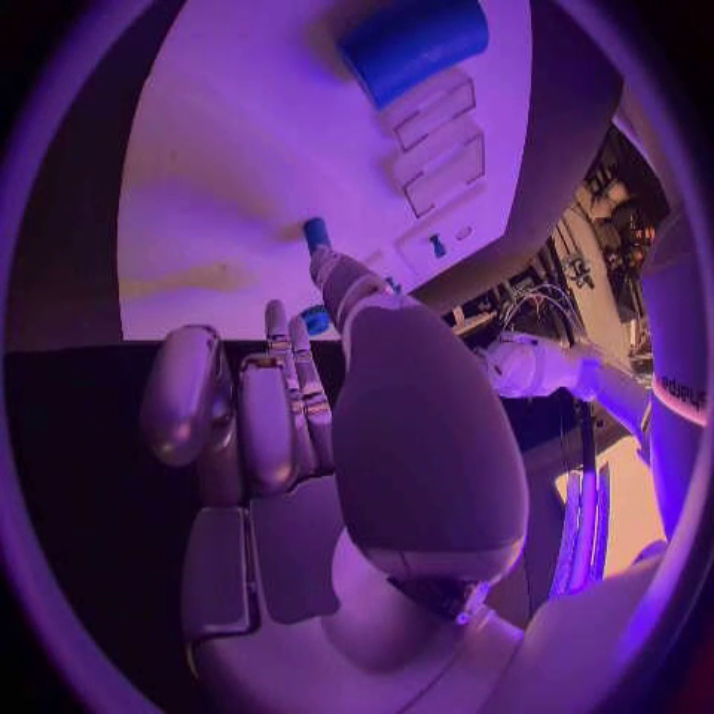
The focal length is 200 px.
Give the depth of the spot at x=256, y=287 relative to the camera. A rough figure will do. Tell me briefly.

The spot at x=256, y=287 sits 18 centimeters from the camera.

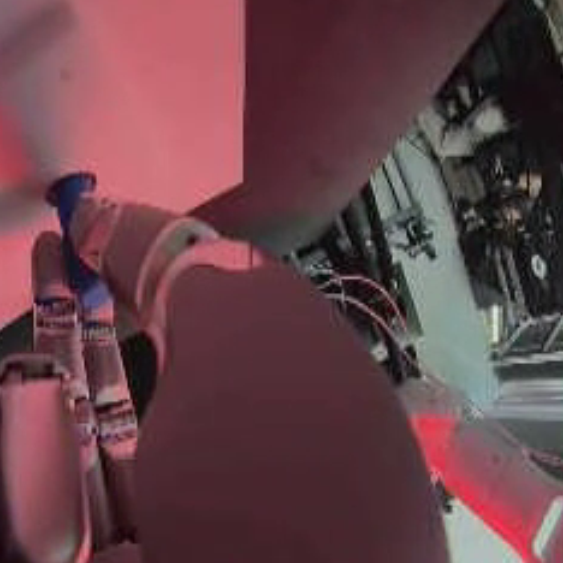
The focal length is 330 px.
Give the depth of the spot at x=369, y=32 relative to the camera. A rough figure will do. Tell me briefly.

The spot at x=369, y=32 sits 16 centimeters from the camera.

